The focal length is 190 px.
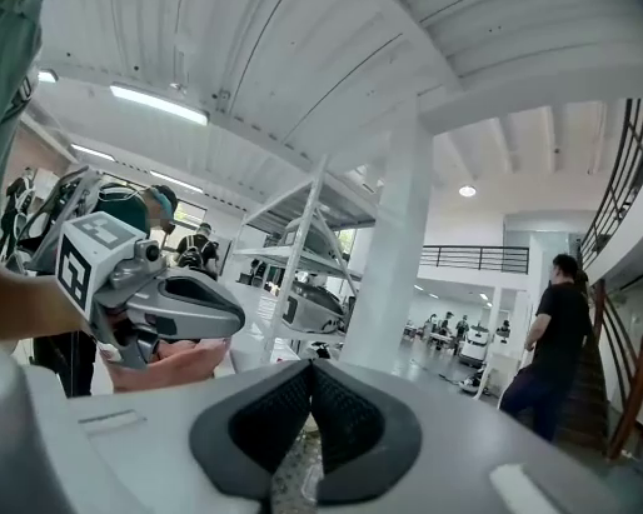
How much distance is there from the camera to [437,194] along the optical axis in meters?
6.703

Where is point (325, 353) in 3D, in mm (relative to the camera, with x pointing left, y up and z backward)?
(-46, -955, -1737)

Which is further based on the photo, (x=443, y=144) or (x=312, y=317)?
(x=443, y=144)

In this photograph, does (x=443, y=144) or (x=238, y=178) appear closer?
(x=238, y=178)

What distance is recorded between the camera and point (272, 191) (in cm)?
380.7

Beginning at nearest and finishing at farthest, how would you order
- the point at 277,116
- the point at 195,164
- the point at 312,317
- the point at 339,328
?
the point at 312,317, the point at 339,328, the point at 277,116, the point at 195,164

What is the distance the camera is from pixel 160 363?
662 mm

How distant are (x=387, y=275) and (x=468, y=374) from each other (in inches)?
163.88

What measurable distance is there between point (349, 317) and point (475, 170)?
629.4 cm

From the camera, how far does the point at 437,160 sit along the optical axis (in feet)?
15.511

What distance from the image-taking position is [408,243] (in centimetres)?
103.9

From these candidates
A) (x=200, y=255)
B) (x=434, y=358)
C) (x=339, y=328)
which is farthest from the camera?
(x=434, y=358)

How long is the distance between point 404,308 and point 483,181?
7470mm

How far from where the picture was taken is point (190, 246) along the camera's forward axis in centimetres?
214.0

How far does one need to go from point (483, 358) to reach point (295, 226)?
552.2 centimetres

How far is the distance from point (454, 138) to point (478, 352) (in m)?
5.373

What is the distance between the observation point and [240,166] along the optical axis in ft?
10.057

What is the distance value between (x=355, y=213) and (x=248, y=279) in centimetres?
475.4

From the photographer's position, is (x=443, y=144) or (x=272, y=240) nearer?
(x=272, y=240)

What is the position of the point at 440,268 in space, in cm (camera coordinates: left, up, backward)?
(-423.6, -35.8, -607.5)

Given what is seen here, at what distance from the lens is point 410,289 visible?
3.515ft

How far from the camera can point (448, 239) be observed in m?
6.144

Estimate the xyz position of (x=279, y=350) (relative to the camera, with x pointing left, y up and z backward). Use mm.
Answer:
(393, -877, -1622)
